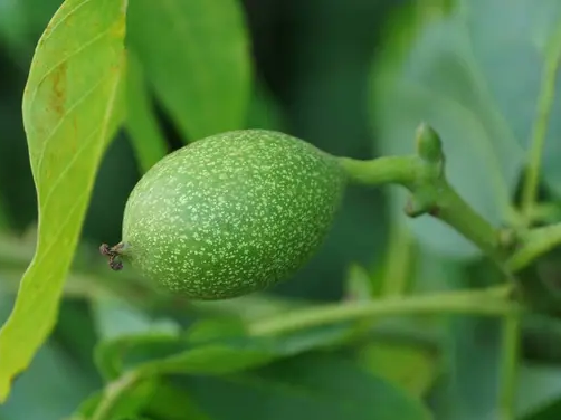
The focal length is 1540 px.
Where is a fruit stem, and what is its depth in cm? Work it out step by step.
Position in the image: (429, 190)
Edges: (333, 156), (507, 253)
Size in the image = √((507 − 333)² + (253 − 156)²) = 199 px
True size ≈ 3.4 cm
Depth = focal length × true size / size in the image = 1540 × 3.4 / 199 = 26.3 cm
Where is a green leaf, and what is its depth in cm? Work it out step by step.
Position in the image: (310, 402)
Edges: (178, 382), (430, 416)
Size in the image = √((430 − 178)² + (416 − 382)²) = 254 px
True size ≈ 5.2 cm
Depth = focal length × true size / size in the image = 1540 × 5.2 / 254 = 31.5 cm
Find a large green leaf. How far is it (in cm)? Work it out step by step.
Position in the image: (206, 347)
Edges: (96, 354), (346, 339)
Size in the image = √((346 − 96)² + (354 − 339)²) = 250 px
True size ≈ 4.9 cm
Depth = focal length × true size / size in the image = 1540 × 4.9 / 250 = 30.2 cm
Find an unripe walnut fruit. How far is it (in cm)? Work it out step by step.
Position in the image: (229, 215)
Edges: (108, 255), (345, 174)
Size in the image = √((345 − 108)² + (255 − 174)²) = 250 px
True size ≈ 4.0 cm
Depth = focal length × true size / size in the image = 1540 × 4.0 / 250 = 24.6 cm
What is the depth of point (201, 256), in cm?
24.4
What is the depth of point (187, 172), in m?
0.246
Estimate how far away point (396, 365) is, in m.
0.392
